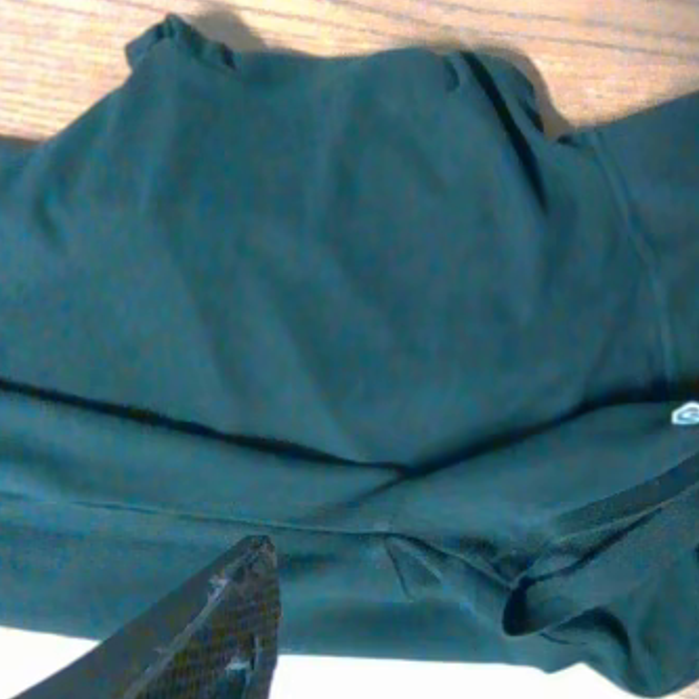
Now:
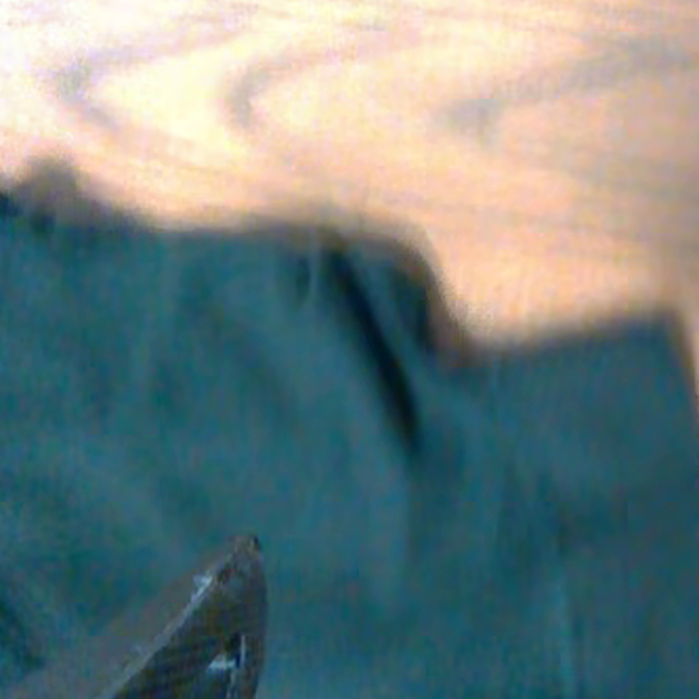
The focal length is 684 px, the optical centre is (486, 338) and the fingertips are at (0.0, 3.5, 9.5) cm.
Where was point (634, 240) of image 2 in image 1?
[676, 38]
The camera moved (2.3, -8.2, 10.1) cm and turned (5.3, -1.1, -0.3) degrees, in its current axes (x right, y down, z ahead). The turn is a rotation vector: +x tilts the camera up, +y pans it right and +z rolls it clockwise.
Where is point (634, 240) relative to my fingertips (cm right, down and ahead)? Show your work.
In image 1: (676, 38)
Lens distortion: small
Corrected for the turn = (676, 38) rotated by (-5.3, 1.1, 0.3) degrees = (685, 110)
Disparity in y = 110 - 240 = -130 px
Pixels from centre = 110 - 338 = -228 px
Depth = (focal length × move down - pixels from centre × move ahead) / disparity = (684 × (-8.2) - (-228) × 10.1) / (-130) = (-5608.8 - (-2302.8)) / (-130) = -3306 / (-130) = 25.4 cm
Right of the camera = (x - centre x) × depth / focal length = (634 - 486) × 25.4 / 684 = 5.5 cm
Down from the camera = (y - centre y) × depth / focal length = (240 - 338) × 25.4 / 684 = -3.6 cm
From the fingertips = (right, down, depth) - fingertips = (5.5, -3.6, 25.4) - (0.0, 3.5, 9.5) = (5.5, -7.1, 15.9) cm
Would closing now pinch that exact spot? no
